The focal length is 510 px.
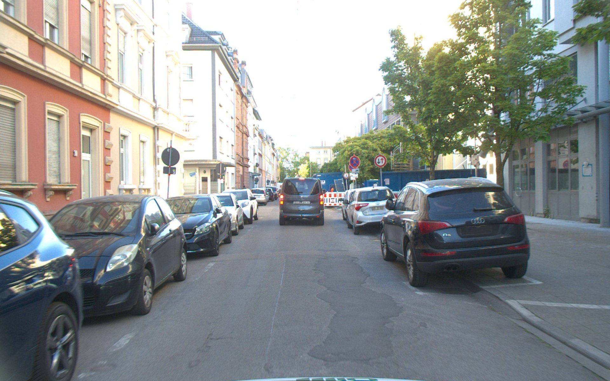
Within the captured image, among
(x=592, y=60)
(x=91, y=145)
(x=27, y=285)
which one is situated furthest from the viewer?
(x=592, y=60)

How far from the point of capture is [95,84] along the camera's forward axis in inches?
640

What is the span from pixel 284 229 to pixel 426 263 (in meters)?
11.5

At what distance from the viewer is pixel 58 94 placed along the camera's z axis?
13880 millimetres

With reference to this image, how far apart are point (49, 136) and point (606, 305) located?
12.9m

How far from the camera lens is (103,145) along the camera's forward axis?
16932mm

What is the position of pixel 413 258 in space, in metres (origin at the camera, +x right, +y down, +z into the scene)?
(1.72, 1.12, 8.49)

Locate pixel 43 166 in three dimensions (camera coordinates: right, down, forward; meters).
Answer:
(-6.73, -0.51, 12.93)

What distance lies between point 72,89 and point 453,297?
1188cm

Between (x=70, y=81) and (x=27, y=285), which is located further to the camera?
(x=70, y=81)

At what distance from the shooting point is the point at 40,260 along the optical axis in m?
3.93

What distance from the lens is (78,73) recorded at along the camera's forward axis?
1514cm

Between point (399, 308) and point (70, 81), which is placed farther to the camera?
point (70, 81)

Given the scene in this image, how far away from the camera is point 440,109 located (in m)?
15.3

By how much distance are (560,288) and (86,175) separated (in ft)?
46.6

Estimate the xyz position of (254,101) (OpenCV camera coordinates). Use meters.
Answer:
(-7.83, -11.56, 72.31)

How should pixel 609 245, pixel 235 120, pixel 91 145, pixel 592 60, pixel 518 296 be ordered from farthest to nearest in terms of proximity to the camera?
pixel 235 120 → pixel 592 60 → pixel 91 145 → pixel 609 245 → pixel 518 296

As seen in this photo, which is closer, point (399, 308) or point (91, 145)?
point (399, 308)

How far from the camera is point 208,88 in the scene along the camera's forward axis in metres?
42.1

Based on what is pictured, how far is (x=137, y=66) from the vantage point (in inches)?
821

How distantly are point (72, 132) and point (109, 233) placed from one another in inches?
355

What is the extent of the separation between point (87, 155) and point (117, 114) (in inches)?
105

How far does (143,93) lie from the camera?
73.1 feet
